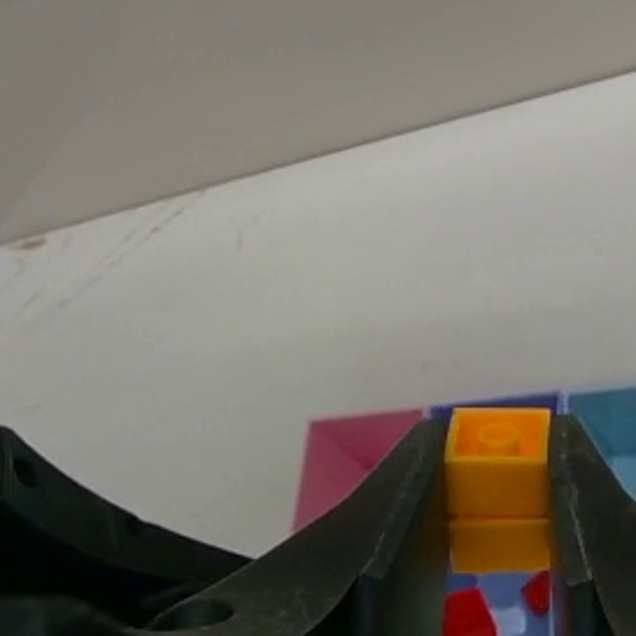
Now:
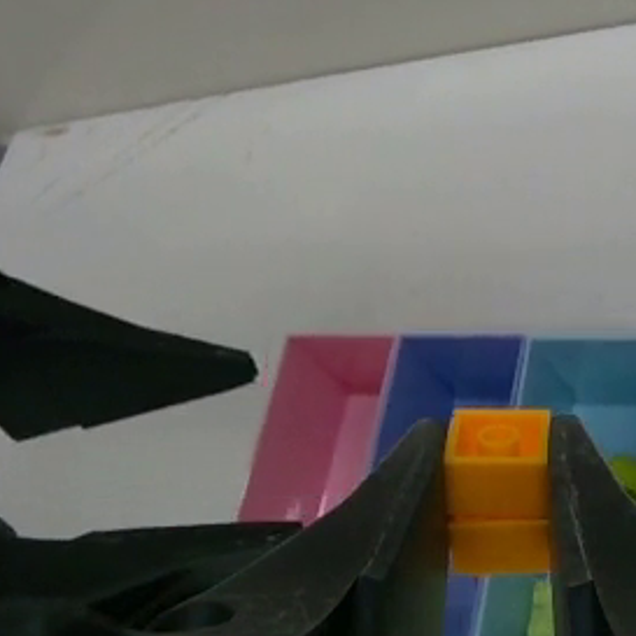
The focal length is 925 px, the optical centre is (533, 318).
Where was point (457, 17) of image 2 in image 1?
[441, 89]
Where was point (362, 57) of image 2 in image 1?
[345, 137]
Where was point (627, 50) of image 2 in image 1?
[614, 104]
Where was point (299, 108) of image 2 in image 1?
[285, 194]
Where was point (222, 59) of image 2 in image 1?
[203, 153]
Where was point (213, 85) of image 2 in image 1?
[194, 180]
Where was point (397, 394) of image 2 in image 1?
hidden
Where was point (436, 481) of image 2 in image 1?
on the gripper
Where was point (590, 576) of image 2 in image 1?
on the gripper
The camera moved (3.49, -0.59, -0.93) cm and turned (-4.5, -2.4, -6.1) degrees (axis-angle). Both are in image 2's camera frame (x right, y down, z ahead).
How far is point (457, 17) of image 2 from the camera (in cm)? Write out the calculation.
Match in image 1: (441, 89)
Lens distortion: small
Without the rotation = (441, 89) rotated by (4.5, 2.4, 6.1) degrees = (507, 4)
Disparity in x = 507 - 457 = 50 px
Pixels from centre = 507 - 533 = -26 px
Depth = (focal length * move right - pixels from centre * move ahead) / disparity = (925 * 3.49 - (-26) * (-0.93)) / 50 = (3228.25 - 24.18) / 50 = 3204.07 / 50 = 64.1 cm
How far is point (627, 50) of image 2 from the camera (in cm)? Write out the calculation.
Match in image 1: (614, 104)
Lens distortion: small
Without the rotation = (614, 104) rotated by (4.5, 2.4, 6.1) degrees = (682, 37)
Disparity in x = 682 - 627 = 55 px
Pixels from centre = 682 - 533 = 149 px
Depth = (focal length * move right - pixels from centre * move ahead) / disparity = (925 * 3.49 - 149 * (-0.93)) / 55 = (3228.25 - (-138.57)) / 55 = 3366.82 / 55 = 61.2 cm
